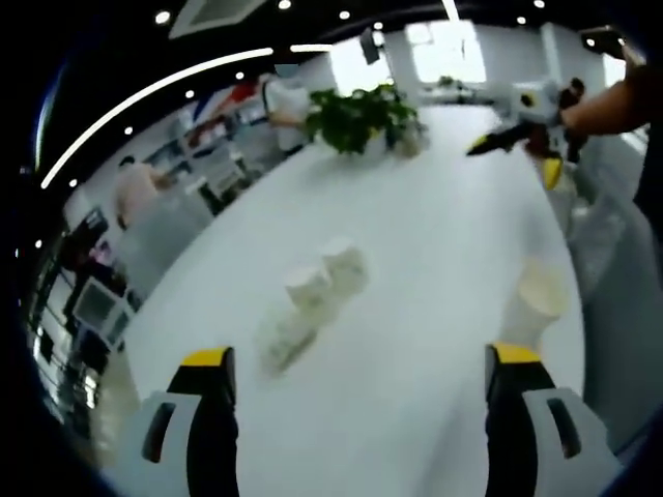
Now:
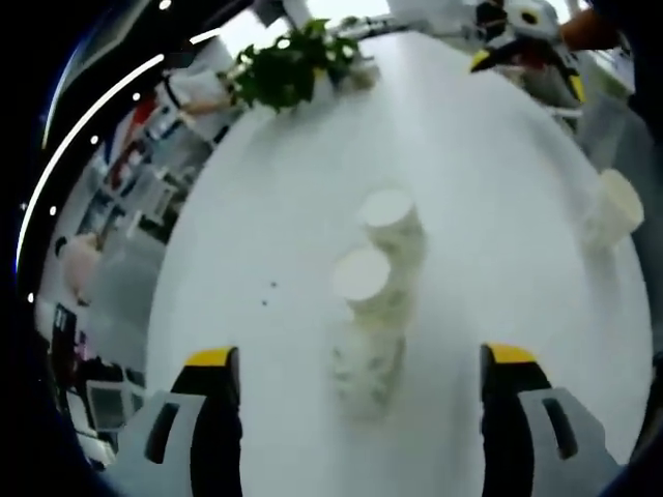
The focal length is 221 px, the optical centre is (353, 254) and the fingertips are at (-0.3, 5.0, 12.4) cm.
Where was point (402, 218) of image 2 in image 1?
[341, 255]
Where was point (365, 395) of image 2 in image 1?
[267, 345]
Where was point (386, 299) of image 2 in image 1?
[308, 299]
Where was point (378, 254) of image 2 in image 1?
[325, 273]
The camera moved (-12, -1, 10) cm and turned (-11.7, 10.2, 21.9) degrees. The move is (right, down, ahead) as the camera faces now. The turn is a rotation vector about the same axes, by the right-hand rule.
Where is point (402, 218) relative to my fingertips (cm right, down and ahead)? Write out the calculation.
Match in image 1: (341, 255)
Lens distortion: small
With the camera's turn undone = (341, 255) rotated by (11.7, -10.2, -21.9) degrees = (293, 222)
Parallax in x = 293 − 402 = -109 px
Pixels from centre = 293 − 353 = -60 px
Depth = (focal length × move right − pixels from centre × move ahead) / parallax = (221 × (-12) − (-60) × 10) / (-109) = (-2652 − (-600)) / (-109) = -2052 / (-109) = 18.8 cm
Right of the camera = (x − centre x) × depth / focal length = (402 − 353) × 18.8 / 221 = 4.2 cm
Down from the camera = (y − centre y) × depth / focal length = (218 − 254) × 18.8 / 221 = -3.1 cm
Offset = (right, down, depth) − fingertips = (4.2, -3.1, 18.8) − (-0.3, 5.0, 12.4) = (4.5, -8.1, 6.4) cm
If I closed now, would that point be between the fingertips? no
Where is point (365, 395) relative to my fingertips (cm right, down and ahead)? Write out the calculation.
Match in image 1: (267, 345)
Lens distortion: too large to triangulate
Depth by eye ≈ 16.0 cm
Right of the camera ≈ 1.0 cm
Down from the camera ≈ 11.9 cm
Offset = (right, down, depth) − fingertips = (1.0, 11.9, 16.0) − (-0.3, 5.0, 12.4) = (1.3, 6.9, 3.6) cm
If I closed now, would that point be between the fingertips? no
